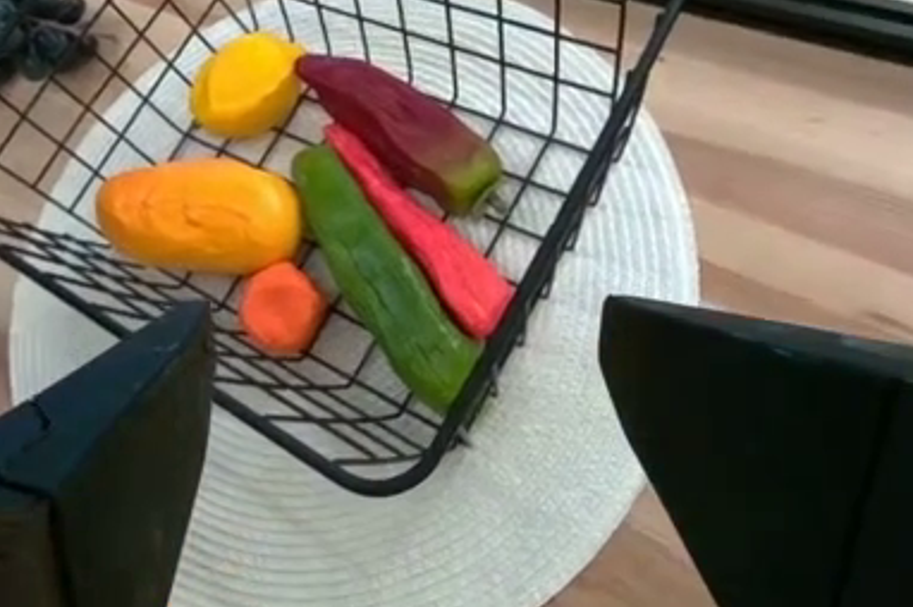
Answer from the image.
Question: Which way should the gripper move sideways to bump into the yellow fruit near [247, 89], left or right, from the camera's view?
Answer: Left.

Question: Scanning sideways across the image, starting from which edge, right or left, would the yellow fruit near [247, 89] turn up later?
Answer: Right.

